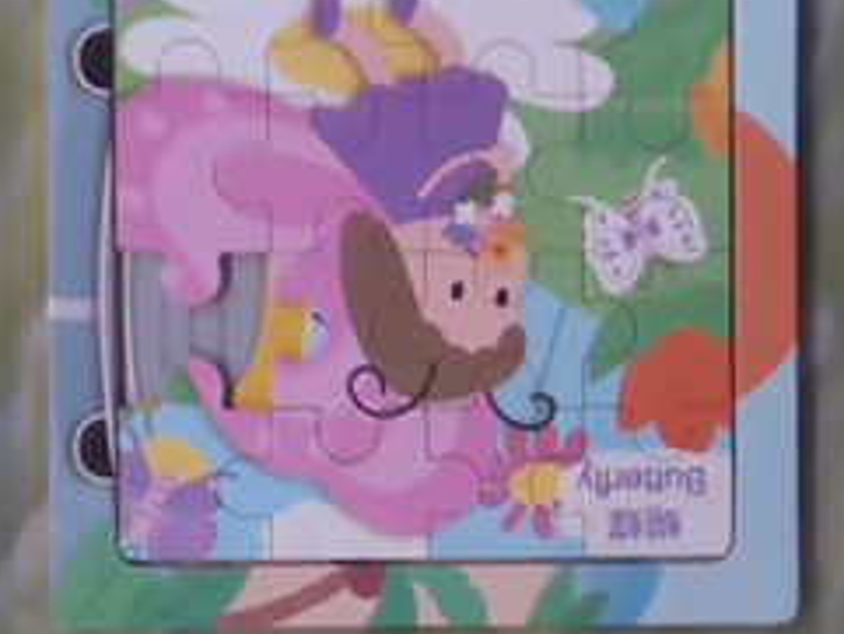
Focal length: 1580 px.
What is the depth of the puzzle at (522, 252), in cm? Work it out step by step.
Real size ≈ 14.5 cm
Opposite edges: (54, 252), (793, 252)
Size in pixels = 793 - 54 = 739 px
Depth = focal length * real size / size in pixels = 1580 * 14.5 / 739 = 31.0 cm
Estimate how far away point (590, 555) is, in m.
0.311
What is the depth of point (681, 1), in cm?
31.0
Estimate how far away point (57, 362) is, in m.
0.309
